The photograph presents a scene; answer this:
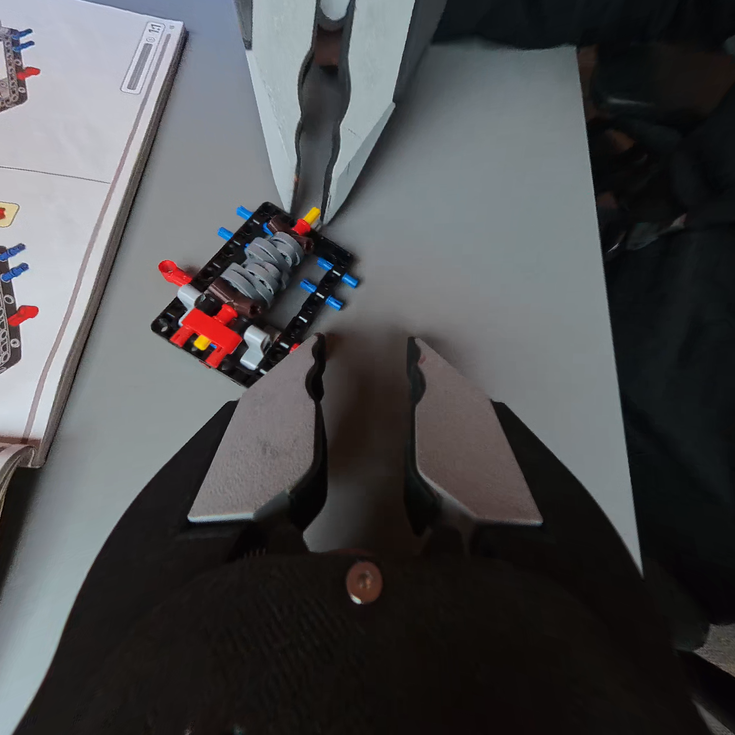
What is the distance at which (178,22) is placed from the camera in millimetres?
197

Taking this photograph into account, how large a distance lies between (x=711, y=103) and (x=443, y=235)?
33.6cm

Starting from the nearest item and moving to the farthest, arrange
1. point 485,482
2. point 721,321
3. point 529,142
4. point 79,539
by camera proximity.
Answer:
point 485,482 → point 79,539 → point 721,321 → point 529,142

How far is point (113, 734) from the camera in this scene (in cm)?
3.7

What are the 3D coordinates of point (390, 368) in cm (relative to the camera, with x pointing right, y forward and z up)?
(1.2, 15.9, 0.0)

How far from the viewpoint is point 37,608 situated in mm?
113

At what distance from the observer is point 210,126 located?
185 mm

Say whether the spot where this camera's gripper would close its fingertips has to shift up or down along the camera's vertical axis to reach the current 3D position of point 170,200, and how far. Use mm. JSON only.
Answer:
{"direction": "up", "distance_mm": 76}

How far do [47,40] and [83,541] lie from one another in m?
0.275

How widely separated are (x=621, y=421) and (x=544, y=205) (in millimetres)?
144

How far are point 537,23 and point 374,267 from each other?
245mm

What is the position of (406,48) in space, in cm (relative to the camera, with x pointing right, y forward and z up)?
(1.8, 13.8, 14.3)

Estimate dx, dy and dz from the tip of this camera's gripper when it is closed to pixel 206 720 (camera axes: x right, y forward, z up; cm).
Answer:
(-1.9, -11.5, -5.8)

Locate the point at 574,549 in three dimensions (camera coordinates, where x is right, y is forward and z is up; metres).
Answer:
(0.039, 0.058, -0.034)

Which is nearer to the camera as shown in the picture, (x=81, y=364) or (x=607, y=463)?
(x=81, y=364)

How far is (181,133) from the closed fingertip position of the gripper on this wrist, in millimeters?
166

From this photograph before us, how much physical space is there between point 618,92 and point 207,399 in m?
0.431

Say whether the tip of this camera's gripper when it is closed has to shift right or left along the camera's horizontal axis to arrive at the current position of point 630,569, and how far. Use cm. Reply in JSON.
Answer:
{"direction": "right", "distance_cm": 4.7}

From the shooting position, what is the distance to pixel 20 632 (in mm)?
111

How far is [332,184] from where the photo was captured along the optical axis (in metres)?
0.158

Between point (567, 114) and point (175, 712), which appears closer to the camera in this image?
point (175, 712)

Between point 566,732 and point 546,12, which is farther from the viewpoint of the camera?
point 546,12

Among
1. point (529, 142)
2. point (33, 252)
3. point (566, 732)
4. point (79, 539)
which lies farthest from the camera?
point (529, 142)

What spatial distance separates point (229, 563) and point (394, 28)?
0.202 m

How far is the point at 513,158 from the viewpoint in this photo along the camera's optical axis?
214 millimetres

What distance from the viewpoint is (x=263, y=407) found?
9.1 cm

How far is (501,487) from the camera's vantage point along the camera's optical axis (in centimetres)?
6.9
